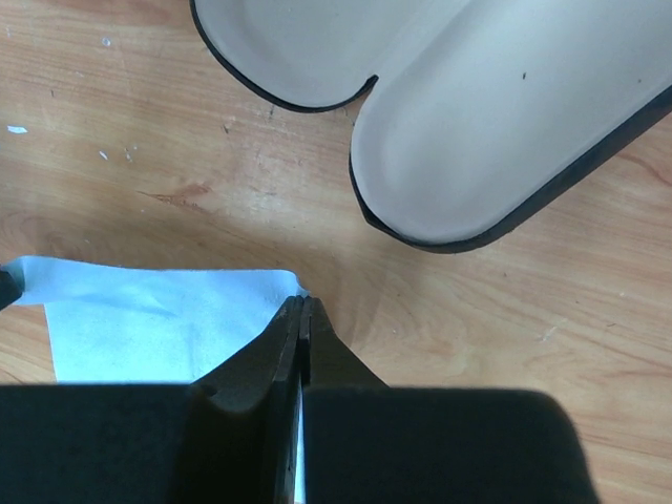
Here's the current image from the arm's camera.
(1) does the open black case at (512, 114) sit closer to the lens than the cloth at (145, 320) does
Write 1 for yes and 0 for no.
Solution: 1
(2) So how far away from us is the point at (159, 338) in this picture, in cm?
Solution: Close to 19.1 cm.
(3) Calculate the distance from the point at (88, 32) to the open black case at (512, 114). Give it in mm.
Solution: Approximately 145 mm.
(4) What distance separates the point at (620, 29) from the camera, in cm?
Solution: Roughly 12.1 cm.
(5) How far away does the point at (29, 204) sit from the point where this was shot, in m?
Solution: About 0.181 m.
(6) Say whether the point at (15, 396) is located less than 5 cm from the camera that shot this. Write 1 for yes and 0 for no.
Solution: 1
